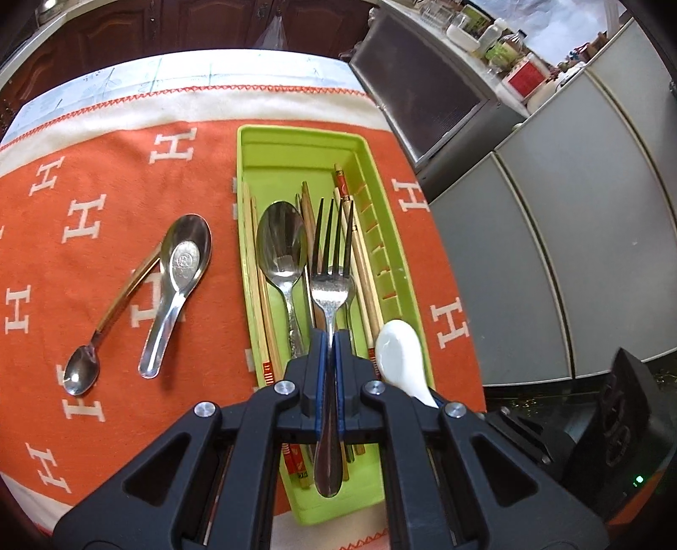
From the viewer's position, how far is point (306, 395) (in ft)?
0.259

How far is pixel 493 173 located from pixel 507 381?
52.3cm

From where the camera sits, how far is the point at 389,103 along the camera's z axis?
700mm

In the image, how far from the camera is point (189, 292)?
168 millimetres

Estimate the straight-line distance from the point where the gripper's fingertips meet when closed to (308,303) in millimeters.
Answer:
71

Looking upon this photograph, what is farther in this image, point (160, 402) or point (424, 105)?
point (424, 105)

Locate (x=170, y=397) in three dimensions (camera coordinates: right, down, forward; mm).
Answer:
(-115, 94, 142)

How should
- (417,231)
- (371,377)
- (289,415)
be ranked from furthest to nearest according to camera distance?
(417,231), (371,377), (289,415)

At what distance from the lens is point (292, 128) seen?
7.89 inches

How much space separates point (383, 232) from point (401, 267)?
0.117ft

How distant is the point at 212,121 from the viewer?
0.753 feet

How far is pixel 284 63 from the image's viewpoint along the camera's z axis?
1.050ft

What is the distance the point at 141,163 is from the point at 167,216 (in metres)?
0.073

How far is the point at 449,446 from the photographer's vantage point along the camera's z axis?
5.4cm

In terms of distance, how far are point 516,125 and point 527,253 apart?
28.6 centimetres

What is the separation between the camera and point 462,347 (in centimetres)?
24.2

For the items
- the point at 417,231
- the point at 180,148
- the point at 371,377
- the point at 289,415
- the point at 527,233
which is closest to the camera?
the point at 289,415

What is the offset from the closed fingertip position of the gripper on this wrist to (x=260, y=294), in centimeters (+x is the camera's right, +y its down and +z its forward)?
(-5.3, -1.4, 5.8)

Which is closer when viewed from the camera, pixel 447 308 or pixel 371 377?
pixel 371 377

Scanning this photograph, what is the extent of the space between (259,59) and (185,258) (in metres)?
0.351

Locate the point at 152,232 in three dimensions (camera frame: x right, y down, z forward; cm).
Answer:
(-14.7, -2.7, 17.5)

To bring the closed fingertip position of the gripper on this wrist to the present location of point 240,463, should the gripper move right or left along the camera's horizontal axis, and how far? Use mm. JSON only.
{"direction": "left", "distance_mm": 22}

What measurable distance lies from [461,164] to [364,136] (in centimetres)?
45.7

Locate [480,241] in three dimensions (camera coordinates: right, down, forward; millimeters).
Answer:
(363, -60, 557)

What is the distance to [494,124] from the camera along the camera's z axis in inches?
18.15

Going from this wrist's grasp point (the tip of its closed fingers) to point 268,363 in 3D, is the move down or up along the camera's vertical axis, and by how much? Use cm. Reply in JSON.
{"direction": "down", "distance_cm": 3.4}

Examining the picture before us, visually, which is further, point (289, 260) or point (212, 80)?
point (212, 80)
